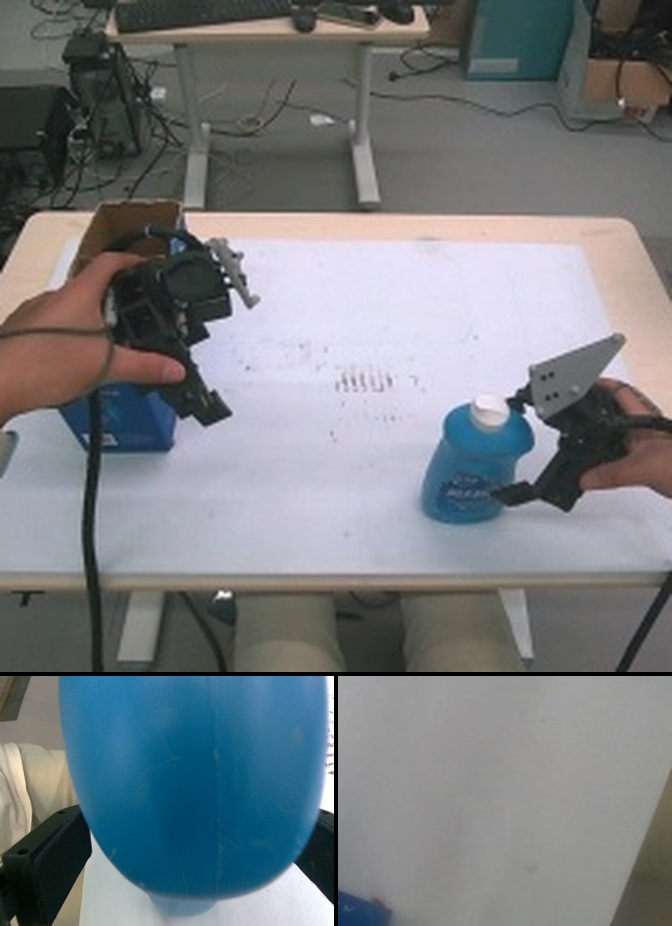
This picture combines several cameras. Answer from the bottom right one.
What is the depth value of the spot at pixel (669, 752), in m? Around 0.298 m.
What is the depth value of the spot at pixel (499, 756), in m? Around 0.295 m.
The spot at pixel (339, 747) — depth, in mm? Around 292 mm.
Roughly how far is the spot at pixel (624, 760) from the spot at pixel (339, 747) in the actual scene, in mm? Around 181 mm.
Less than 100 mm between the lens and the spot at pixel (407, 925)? No.
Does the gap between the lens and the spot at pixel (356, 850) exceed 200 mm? Yes.
